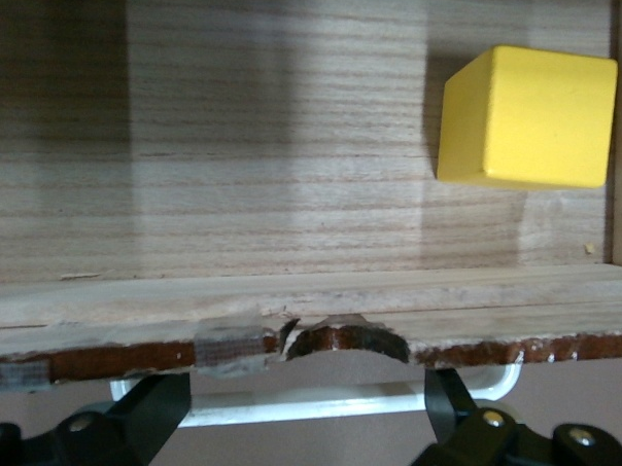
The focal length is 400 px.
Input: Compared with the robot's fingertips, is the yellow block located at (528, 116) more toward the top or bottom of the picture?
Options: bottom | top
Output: top
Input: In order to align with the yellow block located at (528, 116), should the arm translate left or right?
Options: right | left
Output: right
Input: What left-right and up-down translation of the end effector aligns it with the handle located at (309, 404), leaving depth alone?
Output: Right by 0 millimeters, then down by 18 millimeters
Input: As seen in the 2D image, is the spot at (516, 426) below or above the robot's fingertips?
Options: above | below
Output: below
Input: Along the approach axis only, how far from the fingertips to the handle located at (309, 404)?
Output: 9 millimeters
